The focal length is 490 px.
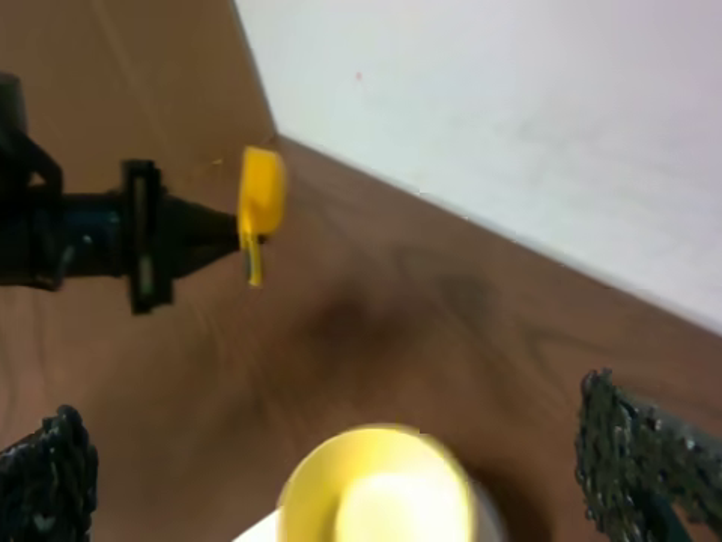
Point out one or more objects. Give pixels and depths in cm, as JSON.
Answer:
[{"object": "bowl", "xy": [376, 482], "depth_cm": 34.7}]

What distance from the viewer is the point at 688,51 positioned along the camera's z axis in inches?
13.92

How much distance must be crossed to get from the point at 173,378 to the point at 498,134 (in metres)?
0.45

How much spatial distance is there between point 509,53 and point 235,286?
0.42m

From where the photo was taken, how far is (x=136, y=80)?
81.5cm

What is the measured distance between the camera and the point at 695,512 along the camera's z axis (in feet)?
0.22

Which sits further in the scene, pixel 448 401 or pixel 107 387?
pixel 107 387

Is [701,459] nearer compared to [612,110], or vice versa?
[701,459]

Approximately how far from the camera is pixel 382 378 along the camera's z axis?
0.48 meters

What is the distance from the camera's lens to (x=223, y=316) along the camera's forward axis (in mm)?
601

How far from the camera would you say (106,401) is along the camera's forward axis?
53.0 cm

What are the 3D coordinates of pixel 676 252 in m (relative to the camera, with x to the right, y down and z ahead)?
(0.269, -0.016, 0.440)

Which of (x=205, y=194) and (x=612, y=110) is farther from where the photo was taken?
(x=205, y=194)

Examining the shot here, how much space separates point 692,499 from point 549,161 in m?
0.47

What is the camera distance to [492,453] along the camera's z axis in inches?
15.80

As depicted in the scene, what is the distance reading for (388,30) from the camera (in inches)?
22.84

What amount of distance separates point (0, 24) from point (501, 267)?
79.6 cm

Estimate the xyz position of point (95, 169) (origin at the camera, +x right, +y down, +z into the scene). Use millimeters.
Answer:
(-477, -182, 833)
